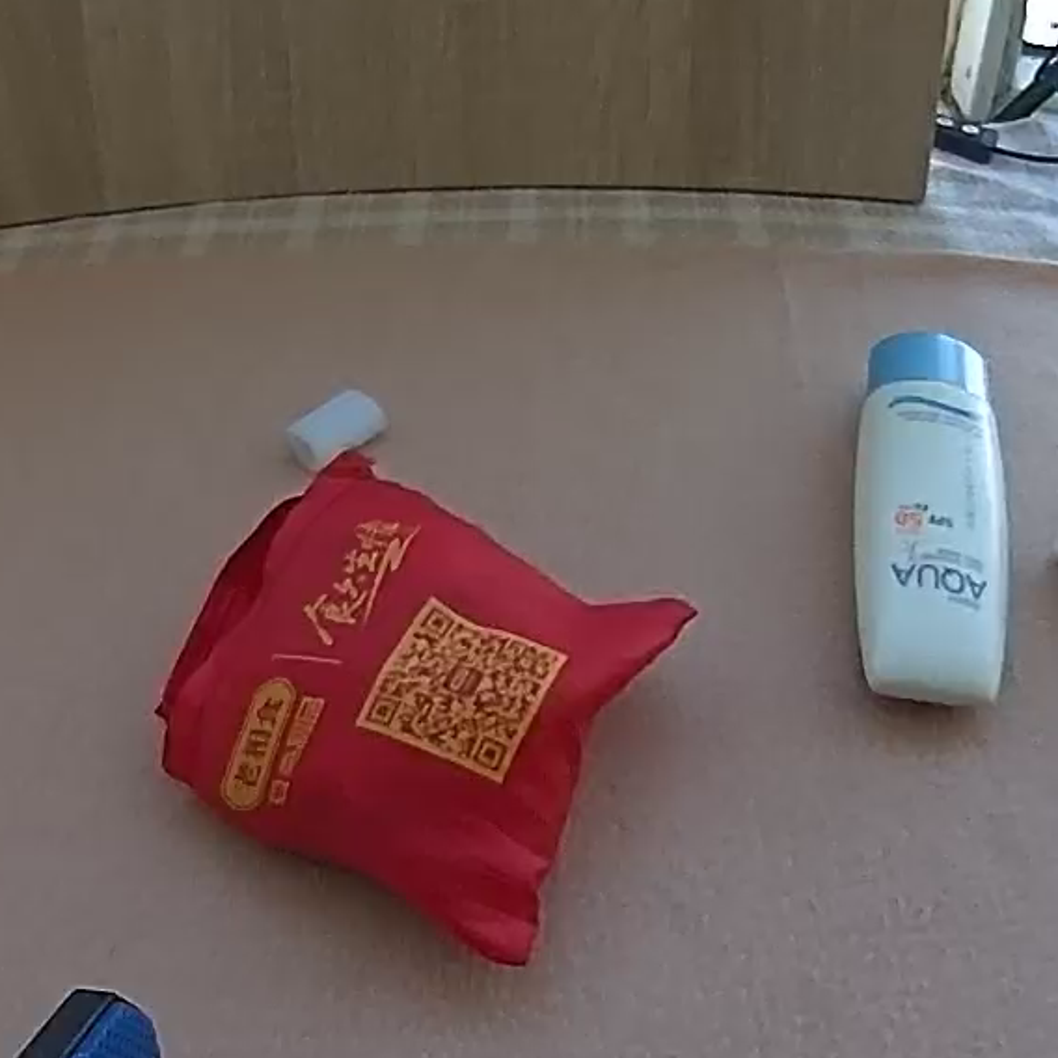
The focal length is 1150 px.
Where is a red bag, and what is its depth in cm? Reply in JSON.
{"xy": [408, 701], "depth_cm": 24.9}
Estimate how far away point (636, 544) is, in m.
0.343
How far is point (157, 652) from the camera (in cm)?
31.3
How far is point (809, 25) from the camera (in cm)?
42.8
